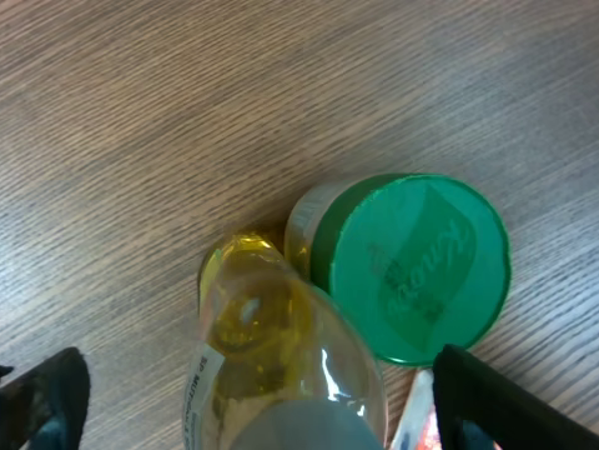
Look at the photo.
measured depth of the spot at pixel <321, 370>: 8 centimeters
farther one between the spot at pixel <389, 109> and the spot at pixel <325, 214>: the spot at pixel <389, 109>
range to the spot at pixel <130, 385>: 21 centimeters
